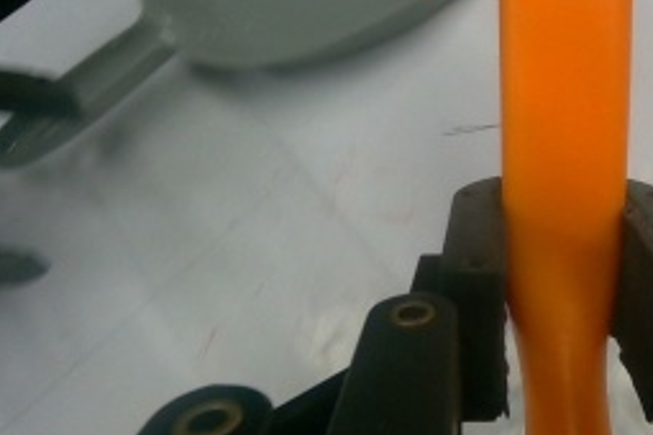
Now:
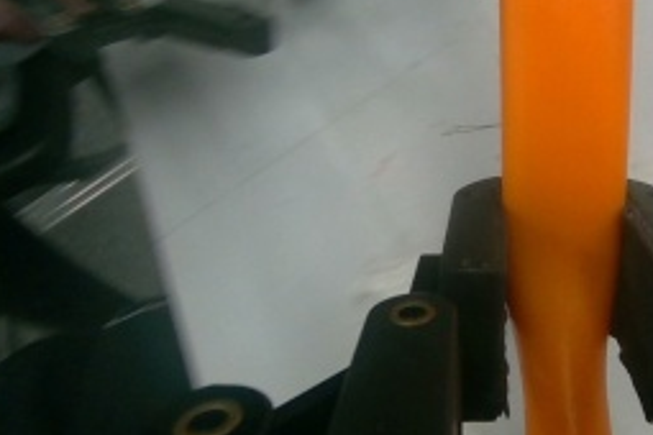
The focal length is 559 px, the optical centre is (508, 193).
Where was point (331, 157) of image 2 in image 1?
[136, 352]
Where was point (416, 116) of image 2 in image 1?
[220, 295]
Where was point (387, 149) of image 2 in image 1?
[194, 336]
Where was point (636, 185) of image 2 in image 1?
on the gripper
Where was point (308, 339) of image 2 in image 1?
out of view
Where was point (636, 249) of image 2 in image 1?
on the gripper
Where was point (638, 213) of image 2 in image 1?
on the gripper
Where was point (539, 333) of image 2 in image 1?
on the gripper
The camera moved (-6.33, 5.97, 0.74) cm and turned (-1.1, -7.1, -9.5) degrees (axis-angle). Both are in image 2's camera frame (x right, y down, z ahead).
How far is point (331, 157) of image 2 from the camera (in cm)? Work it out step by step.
In image 1: (136, 352)
Lens distortion: small
Corrected for the turn = (136, 352) rotated by (1.1, 7.1, 9.5) degrees = (212, 276)
Parallax in x = 212 - 331 = -119 px
Pixels from centre = 212 - 508 = -296 px
Depth = (focal length * move right - pixels from centre * move ahead) / parallax = (559 * (-6.33) - (-296) * 0.74) / (-119) = (-3538.47 - (-219.04)) / (-119) = -3319.43 / (-119) = 27.9 cm
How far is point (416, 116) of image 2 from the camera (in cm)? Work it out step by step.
In image 1: (220, 295)
Lens distortion: small
Corrected for the turn = (220, 295) rotated by (1.1, 7.1, 9.5) degrees = (292, 238)
Parallax in x = 292 - 416 = -124 px
Pixels from centre = 292 - 508 = -216 px
Depth = (focal length * move right - pixels from centre * move ahead) / parallax = (559 * (-6.33) - (-216) * 0.74) / (-124) = (-3538.47 - (-159.84)) / (-124) = -3378.63 / (-124) = 27.2 cm
